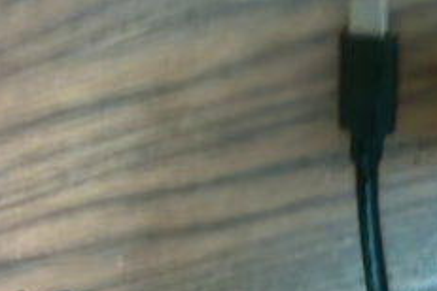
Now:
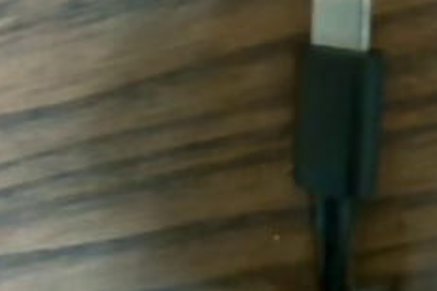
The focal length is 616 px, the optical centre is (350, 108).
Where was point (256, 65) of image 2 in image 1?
[311, 50]
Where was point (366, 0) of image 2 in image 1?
out of view
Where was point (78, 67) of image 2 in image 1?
[191, 56]
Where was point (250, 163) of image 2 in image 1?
[309, 120]
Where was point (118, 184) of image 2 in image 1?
[217, 138]
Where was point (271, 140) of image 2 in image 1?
[323, 103]
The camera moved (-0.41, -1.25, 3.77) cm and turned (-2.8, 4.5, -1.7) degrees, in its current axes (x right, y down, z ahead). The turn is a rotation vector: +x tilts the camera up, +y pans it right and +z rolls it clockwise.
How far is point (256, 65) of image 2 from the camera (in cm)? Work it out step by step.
In image 1: (311, 50)
Lens distortion: small
With the camera's turn undone = (311, 50) rotated by (2.8, -4.5, 1.7) degrees = (264, 17)
Shift in y = 17 − 65 = -48 px
Pixels from centre = 17 − 108 = -91 px
Depth = (focal length × move down − pixels from centre × move ahead) / shift = (616 × (-1.25) − (-91) × 3.77) / (-48) = (-770 − (-343.07)) / (-48) = -426.93 / (-48) = 8.9 cm
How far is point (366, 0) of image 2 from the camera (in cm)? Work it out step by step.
In image 1: out of view, so can't triangulate
Depth by eye ≈ 8.3 cm
